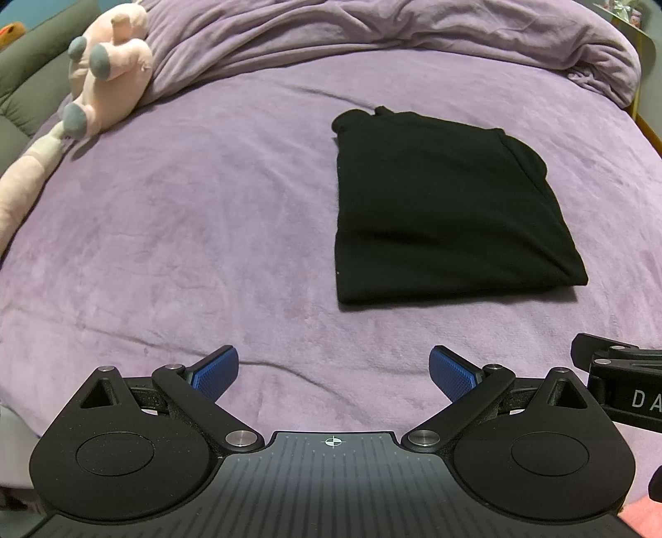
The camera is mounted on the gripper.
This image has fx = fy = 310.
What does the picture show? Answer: It shows a robot-style gripper in front of a purple-covered bed with a folded black piece of clothing on it and plush toys to the left.
Out of the surface at 152,110 and the surface at 359,400, which one is the farther away? Answer: surface at 152,110
Need depth of the purple bed at pixel 207,207 from the camera. [centimetres] Digits only. Answer: 32.9
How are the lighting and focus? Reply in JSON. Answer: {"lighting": "bright and fairly even, with soft shadows", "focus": "mostly clear"}
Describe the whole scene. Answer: A folded black garment lies on a bed covered in soft light purple fabric, with more of the fabric bunched up at the far side. Pale pink plush toys with grey-blue details rest at the left, near a grey-green padded surface. A black and grey gripper with blue pads on its two fingers is in the foreground.
